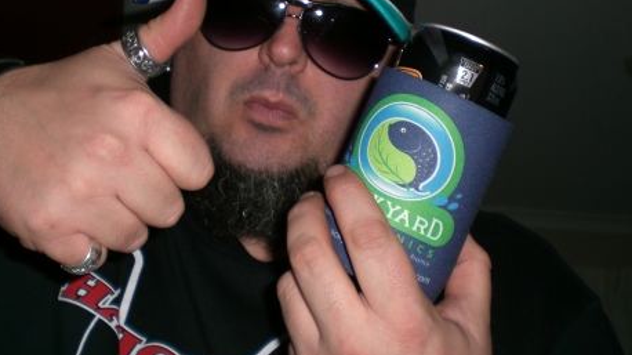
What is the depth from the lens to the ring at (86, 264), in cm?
48.5
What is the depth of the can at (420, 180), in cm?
52.2
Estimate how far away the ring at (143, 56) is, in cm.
48.3
